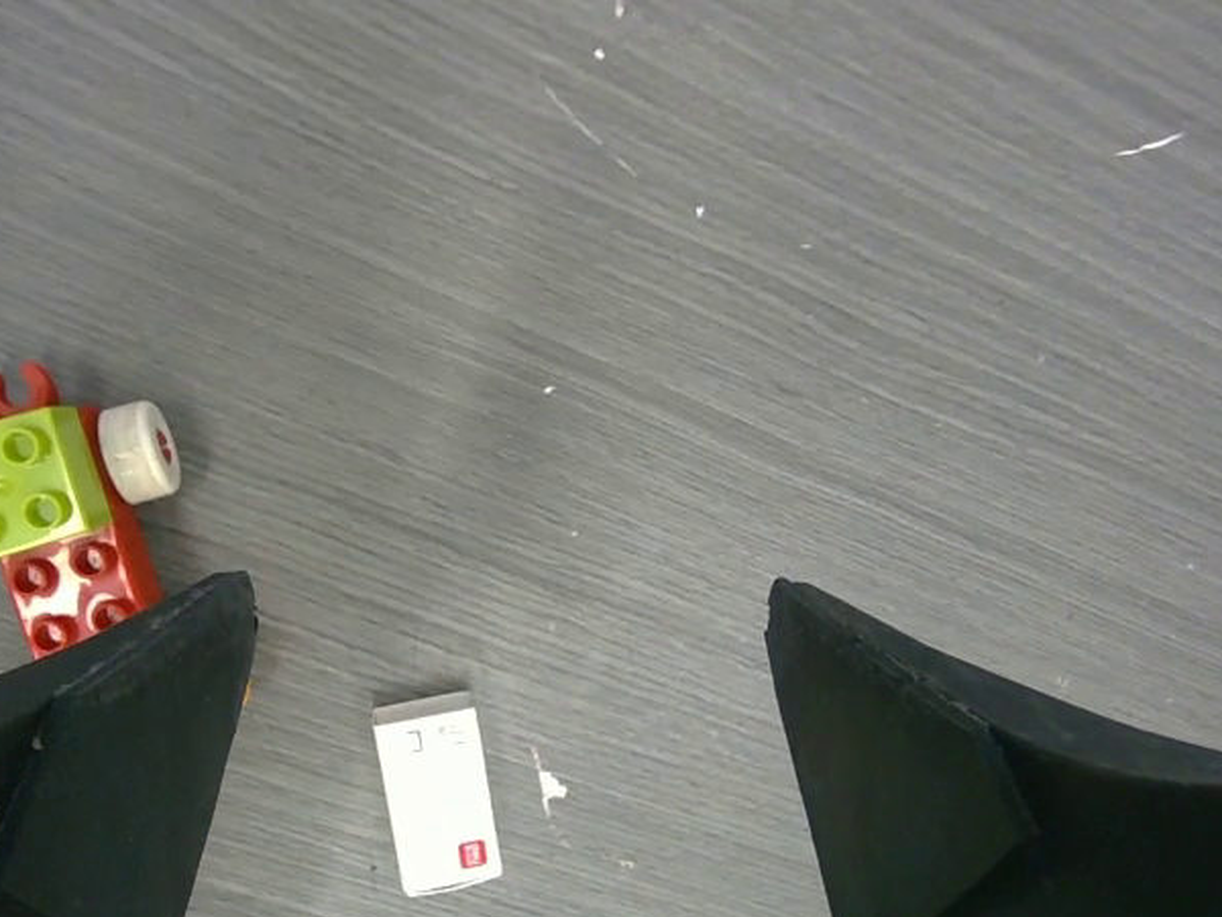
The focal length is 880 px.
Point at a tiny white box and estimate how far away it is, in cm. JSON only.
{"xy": [424, 728], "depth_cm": 25.9}
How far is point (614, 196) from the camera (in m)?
0.270
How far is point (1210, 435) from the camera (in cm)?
30.8
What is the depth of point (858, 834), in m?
0.110
